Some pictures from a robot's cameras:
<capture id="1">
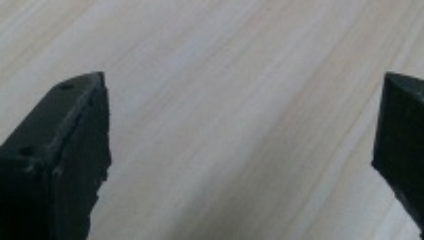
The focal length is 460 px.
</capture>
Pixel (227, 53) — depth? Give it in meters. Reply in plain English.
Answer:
That's 0.170 m.
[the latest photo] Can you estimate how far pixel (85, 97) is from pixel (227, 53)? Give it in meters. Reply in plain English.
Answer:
About 0.090 m.
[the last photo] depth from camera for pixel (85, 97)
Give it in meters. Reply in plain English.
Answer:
Pixel (85, 97) sits about 0.088 m away.
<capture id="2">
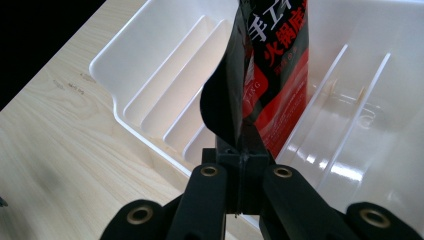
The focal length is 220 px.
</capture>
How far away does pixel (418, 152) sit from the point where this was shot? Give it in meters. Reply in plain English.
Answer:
It's roughly 0.158 m from the lens.
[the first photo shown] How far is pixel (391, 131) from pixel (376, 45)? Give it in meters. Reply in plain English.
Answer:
I'd say 0.088 m.
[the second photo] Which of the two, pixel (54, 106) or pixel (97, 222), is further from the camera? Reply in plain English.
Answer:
The more distant is pixel (54, 106).
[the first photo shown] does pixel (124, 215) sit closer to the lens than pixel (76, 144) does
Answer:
Nope.
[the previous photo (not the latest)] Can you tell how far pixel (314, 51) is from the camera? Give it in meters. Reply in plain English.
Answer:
Approximately 0.173 m.
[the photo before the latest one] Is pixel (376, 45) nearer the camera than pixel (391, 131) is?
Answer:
Nope.
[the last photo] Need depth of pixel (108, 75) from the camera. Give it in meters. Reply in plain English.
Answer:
Its depth is about 0.196 m.
